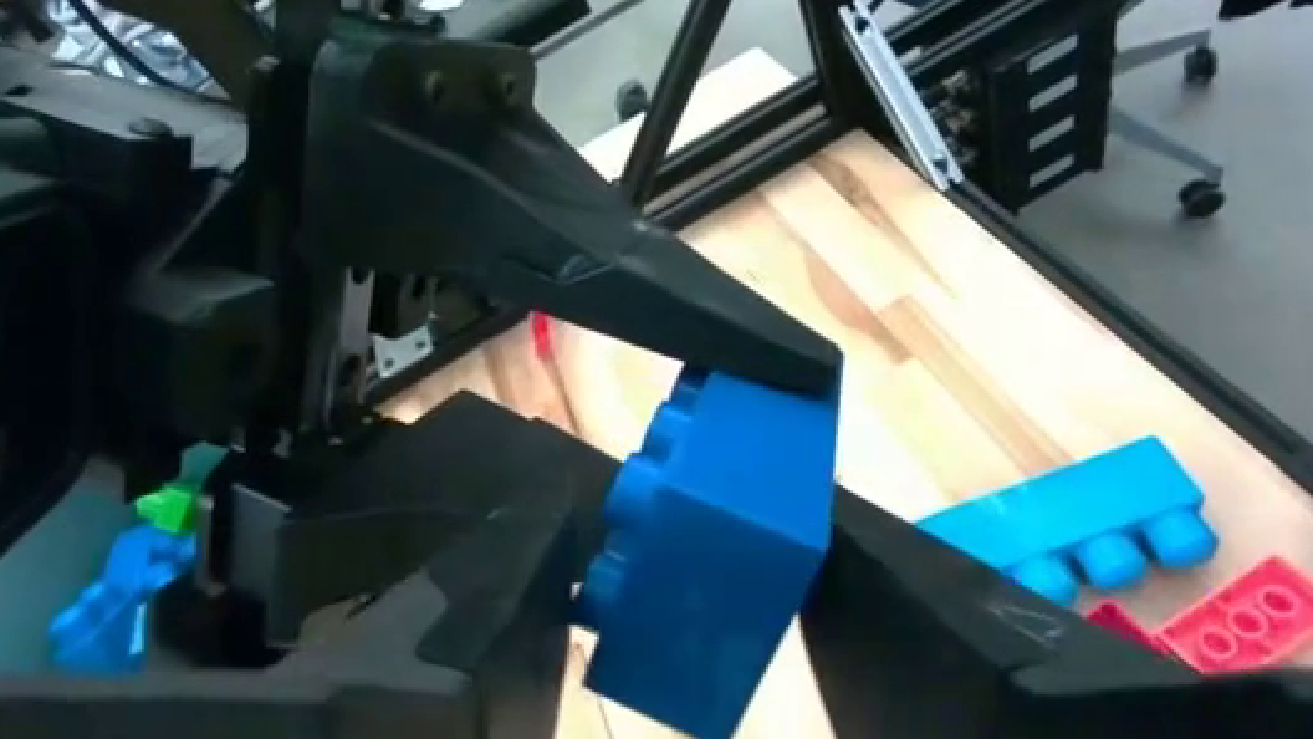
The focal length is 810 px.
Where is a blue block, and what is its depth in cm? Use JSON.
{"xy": [717, 508], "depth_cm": 8.4}
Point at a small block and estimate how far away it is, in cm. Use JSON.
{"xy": [1242, 630], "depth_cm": 34.2}
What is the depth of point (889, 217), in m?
0.586
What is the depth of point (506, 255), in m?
0.115
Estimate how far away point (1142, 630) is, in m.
0.357
